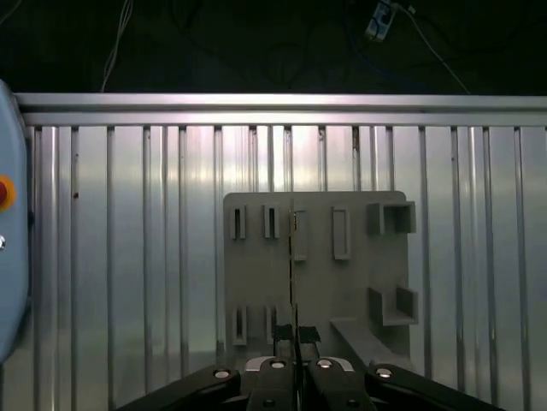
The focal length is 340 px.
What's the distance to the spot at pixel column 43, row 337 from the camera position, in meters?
~0.367 m
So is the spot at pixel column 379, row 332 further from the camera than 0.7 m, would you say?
No
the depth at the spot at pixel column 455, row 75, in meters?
~1.265 m
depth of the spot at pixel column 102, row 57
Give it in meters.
~1.200 m
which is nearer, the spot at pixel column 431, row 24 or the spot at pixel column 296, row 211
The spot at pixel column 296, row 211
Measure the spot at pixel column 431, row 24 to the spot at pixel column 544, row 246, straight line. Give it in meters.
~1.178 m
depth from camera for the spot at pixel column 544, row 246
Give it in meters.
~0.400 m
